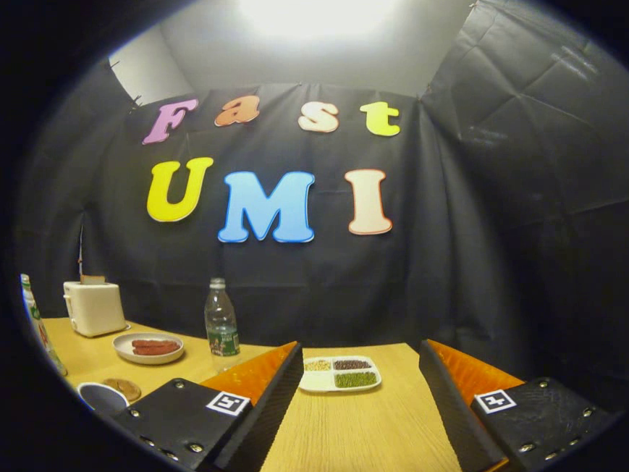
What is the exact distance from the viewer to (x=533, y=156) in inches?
15.02

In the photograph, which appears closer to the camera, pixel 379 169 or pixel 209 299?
pixel 209 299

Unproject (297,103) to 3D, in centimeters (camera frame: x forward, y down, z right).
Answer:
(99.4, -73.5, -12.3)

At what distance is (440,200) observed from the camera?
2.595ft

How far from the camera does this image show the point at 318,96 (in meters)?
1.01

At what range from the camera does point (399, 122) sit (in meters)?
0.95

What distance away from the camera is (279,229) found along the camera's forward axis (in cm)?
84.0

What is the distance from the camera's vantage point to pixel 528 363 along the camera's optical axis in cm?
35.6

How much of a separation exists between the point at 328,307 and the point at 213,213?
0.57 meters

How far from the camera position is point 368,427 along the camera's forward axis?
20.1 centimetres

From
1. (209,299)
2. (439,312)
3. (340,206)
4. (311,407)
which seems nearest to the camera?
(311,407)

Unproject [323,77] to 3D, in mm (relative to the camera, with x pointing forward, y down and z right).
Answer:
(1051, -1017, -14)

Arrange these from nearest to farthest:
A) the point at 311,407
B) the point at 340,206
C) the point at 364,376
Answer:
the point at 311,407, the point at 364,376, the point at 340,206

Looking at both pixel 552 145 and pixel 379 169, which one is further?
pixel 379 169

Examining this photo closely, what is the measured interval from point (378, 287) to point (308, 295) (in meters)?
0.25

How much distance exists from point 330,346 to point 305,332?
104 millimetres

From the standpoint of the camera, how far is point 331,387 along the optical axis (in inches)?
12.06

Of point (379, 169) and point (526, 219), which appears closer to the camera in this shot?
point (526, 219)

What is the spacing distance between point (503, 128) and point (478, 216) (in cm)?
35.8

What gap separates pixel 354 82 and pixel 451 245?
3.617 ft

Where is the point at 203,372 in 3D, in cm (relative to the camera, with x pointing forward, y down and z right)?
(33.9, 27.8, -22.9)

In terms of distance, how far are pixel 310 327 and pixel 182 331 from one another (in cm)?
48.8

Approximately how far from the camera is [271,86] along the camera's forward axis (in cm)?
102.8
